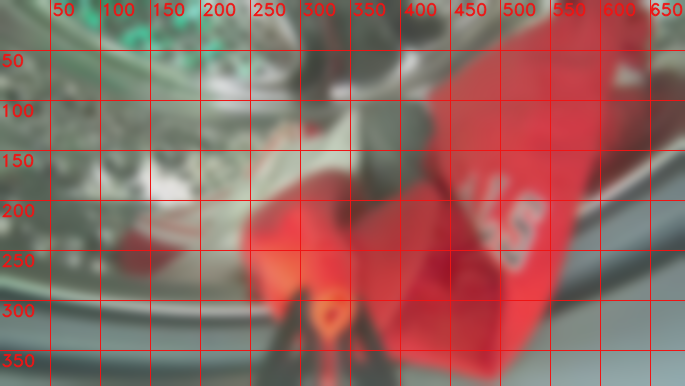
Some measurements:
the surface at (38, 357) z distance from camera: 15.1 centimeters
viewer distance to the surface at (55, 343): 15.7 centimeters
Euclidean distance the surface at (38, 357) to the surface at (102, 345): 2.1 centimeters
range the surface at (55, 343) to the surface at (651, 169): 21.2 centimeters
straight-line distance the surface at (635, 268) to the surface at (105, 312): 18.9 centimeters
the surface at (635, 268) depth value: 14.2 centimeters
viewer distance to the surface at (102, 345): 16.4 centimeters
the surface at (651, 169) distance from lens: 14.7 centimeters
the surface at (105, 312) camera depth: 17.2 centimeters
